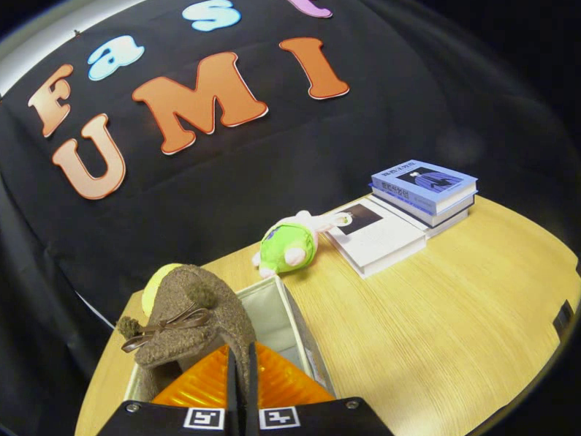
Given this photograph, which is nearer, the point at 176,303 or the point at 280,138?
the point at 176,303

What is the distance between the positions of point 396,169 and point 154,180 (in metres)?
0.73

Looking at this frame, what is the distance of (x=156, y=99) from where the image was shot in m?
0.58

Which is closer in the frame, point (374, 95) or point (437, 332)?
point (437, 332)

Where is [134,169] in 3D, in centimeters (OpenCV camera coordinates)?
(-48.7, -19.8, 64.2)

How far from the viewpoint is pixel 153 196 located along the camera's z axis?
2.263ft

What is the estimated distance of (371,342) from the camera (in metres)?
0.29

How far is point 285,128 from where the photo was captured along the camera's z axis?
0.71 m

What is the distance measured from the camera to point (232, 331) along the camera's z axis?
0.13 metres

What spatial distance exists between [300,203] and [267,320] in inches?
22.25

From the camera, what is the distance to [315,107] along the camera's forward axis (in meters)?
0.71

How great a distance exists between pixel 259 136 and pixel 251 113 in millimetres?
91

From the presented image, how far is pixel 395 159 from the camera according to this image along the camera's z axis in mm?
829

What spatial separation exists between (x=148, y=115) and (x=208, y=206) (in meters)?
0.40

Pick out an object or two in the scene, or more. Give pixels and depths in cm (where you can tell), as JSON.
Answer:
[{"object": "green plush toy", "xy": [289, 243], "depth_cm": 47.4}, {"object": "table", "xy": [448, 337]}, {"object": "open box", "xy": [291, 322]}, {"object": "yellow-green ball", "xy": [153, 288]}, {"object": "brown fuzzy shoe", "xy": [192, 315], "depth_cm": 13.4}]

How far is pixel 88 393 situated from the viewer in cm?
25.0

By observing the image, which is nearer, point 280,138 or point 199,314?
point 199,314

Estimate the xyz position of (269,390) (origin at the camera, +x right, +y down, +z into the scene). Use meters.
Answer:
(-0.005, 0.087, 0.080)
